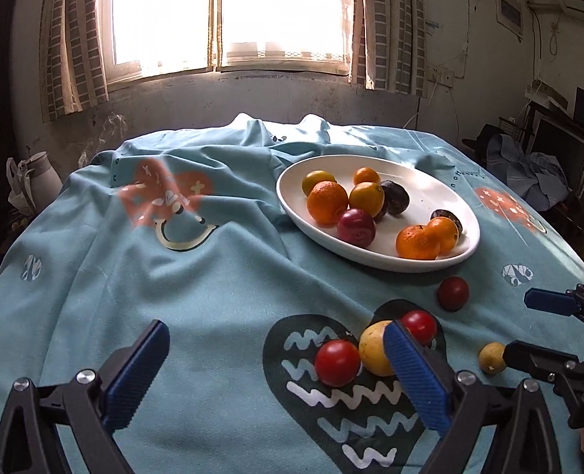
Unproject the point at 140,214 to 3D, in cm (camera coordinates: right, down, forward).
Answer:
(-17.1, -2.7, 26.7)

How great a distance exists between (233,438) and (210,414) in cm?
2.2

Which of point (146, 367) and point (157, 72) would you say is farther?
point (157, 72)

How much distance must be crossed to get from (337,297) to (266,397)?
0.089m

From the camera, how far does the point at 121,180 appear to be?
33.1cm

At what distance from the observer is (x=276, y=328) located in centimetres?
18.5

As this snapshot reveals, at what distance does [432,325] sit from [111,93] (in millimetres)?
1271

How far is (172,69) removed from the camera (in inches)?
32.10

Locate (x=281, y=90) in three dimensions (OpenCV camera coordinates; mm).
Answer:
(-34, -600, 969)

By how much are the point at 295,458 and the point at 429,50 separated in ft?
4.618

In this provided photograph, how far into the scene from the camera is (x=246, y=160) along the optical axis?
369mm

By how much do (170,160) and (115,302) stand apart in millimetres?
217

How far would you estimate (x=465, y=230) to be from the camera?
277 mm

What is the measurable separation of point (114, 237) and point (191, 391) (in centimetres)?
18.4

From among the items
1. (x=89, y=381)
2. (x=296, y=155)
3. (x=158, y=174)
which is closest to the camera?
(x=89, y=381)

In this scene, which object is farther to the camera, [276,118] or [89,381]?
[276,118]

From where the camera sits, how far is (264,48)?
0.854 metres

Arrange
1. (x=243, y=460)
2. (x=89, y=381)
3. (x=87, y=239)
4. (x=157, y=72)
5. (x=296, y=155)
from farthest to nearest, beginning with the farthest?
(x=157, y=72) → (x=296, y=155) → (x=87, y=239) → (x=243, y=460) → (x=89, y=381)

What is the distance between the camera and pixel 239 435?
125mm

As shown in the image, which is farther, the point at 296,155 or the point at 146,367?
the point at 296,155

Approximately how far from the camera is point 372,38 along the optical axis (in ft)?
2.298

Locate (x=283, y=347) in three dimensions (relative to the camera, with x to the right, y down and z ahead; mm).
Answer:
(-5, 77, 176)

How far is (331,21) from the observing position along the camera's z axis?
81.9 cm
